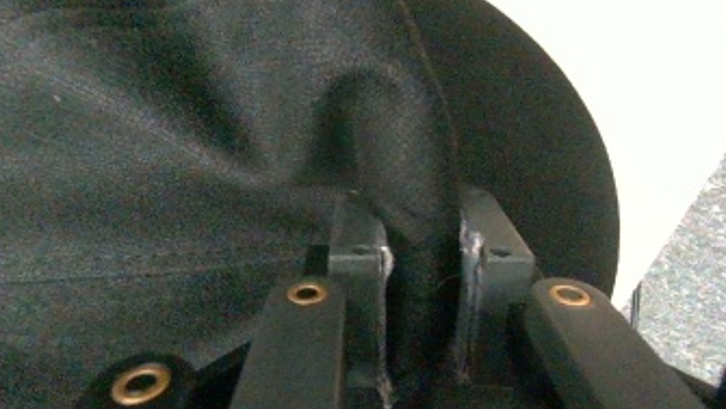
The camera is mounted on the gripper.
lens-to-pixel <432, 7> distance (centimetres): 14
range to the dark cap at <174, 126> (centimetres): 12
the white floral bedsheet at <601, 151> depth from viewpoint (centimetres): Not in this picture.
